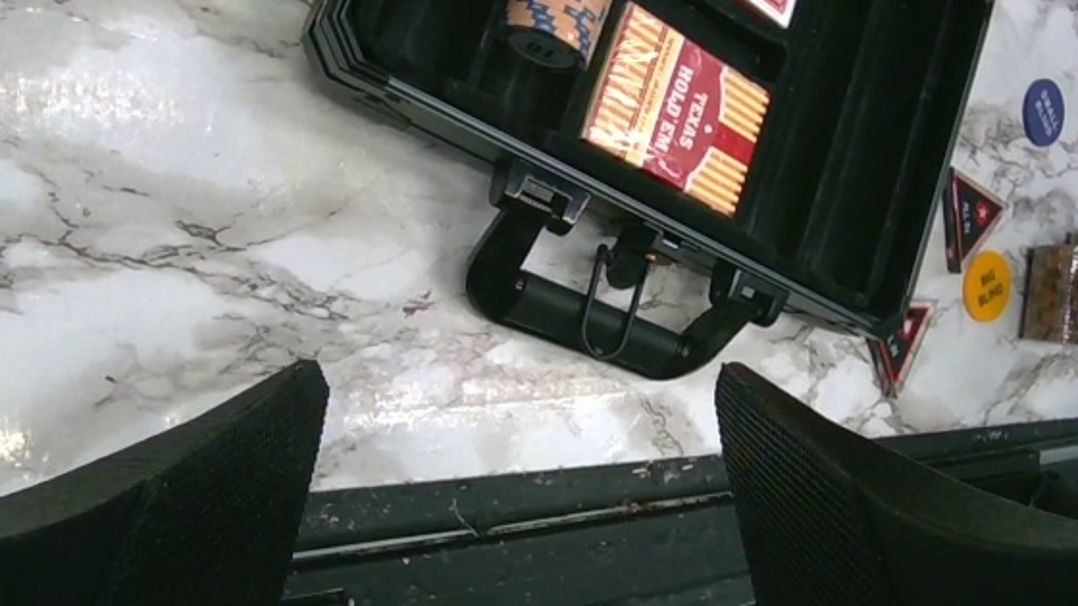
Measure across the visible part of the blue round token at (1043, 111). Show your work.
Actual size ~ 4.6 cm
Edges: (1043, 79), (1043, 145)
Size in the image = 145 - 79 = 66 px
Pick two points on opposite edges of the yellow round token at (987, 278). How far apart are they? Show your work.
Actual size ~ 4.6 cm
Edges: (987, 252), (987, 320)
Size in the image = 320 - 252 = 68 px
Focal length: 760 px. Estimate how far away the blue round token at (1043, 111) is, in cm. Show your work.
Distance from the camera = focal length * actual size / size in the image = 760 * 4.6 / 66 = 53.0 cm
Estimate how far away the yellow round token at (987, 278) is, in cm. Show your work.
Distance from the camera = focal length * actual size / size in the image = 760 * 4.6 / 68 = 51.4 cm
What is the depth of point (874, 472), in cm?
9.0
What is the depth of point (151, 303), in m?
0.268
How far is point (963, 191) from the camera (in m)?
0.488
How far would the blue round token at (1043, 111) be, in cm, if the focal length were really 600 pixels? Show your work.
Distance from the camera = focal length * actual size / size in the image = 600 * 4.6 / 66 = 41.8 cm
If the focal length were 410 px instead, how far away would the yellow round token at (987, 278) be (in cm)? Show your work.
Distance from the camera = focal length * actual size / size in the image = 410 * 4.6 / 68 = 27.7 cm
